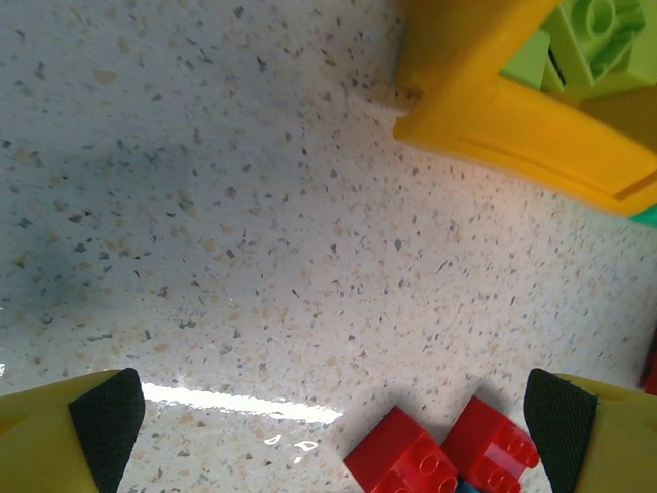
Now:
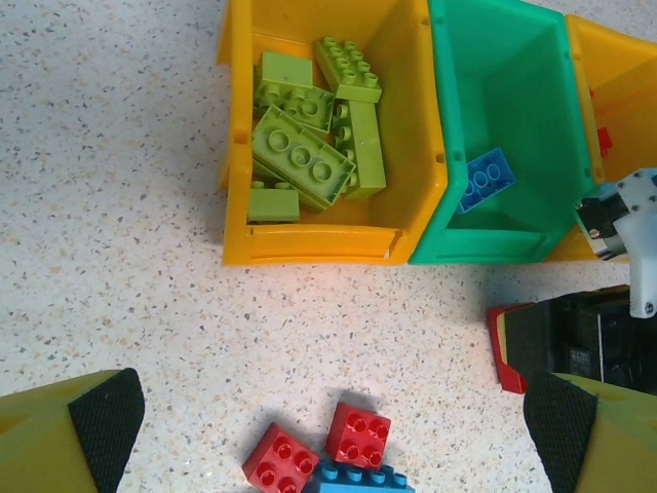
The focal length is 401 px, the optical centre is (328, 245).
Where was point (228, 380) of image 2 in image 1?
[352, 337]
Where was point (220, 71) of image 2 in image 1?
out of view
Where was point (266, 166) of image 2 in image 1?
out of view
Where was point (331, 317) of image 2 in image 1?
[497, 270]
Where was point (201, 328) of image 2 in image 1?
[332, 248]
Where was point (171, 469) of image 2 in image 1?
[249, 456]
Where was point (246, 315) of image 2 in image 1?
[398, 243]
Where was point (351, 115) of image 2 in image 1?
out of view
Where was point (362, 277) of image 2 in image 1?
[547, 222]
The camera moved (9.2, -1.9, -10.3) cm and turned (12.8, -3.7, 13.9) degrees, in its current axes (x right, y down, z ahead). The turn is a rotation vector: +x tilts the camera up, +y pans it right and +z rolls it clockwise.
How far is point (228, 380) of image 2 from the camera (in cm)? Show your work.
Same point in image 1: (352, 337)
Lens distortion: small
Corrected for the turn = (352, 337) rotated by (-12.8, 3.7, -13.9) degrees = (416, 426)
Parallax in x = 416 - 228 = 188 px
Pixels from centre = 416 - 328 = 88 px
Depth = (focal length × move right - pixels from centre × move ahead) / parallax = (401 × 9.2 - 88 × (-10.3)) / 188 = (3689.2 - (-906.4)) / 188 = 4595.6 / 188 = 24.4 cm
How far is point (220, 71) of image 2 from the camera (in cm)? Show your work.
Same point in image 1: out of view, so can't triangulate
Depth by eye ≈ 27.2 cm
